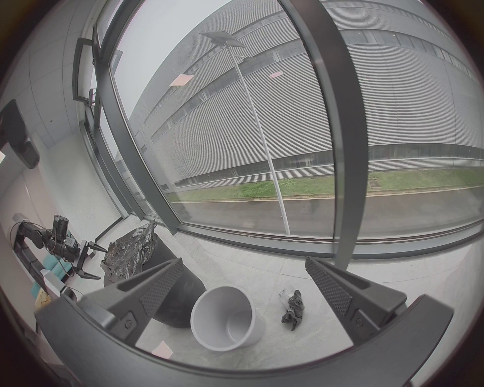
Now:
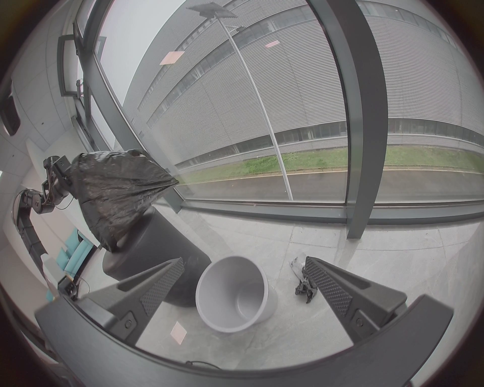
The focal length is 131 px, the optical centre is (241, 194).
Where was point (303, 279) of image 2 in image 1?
[289, 308]
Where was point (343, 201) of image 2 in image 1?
[331, 236]
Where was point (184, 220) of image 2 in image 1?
[180, 243]
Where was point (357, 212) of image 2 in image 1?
[340, 250]
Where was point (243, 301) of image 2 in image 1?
[232, 326]
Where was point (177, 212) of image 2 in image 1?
[173, 233]
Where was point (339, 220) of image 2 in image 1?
[326, 255]
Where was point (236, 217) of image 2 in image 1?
[230, 246]
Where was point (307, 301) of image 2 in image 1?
[292, 329]
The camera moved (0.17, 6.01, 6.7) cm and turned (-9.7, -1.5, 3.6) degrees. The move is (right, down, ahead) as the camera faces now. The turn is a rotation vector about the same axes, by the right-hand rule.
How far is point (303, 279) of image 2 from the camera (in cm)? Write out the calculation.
Same point in image 1: (289, 308)
Lens distortion: too large to triangulate
Depth ≈ 40.1 cm
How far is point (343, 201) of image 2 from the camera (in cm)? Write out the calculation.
Same point in image 1: (331, 236)
Lens distortion: too large to triangulate
Depth ≈ 52.1 cm
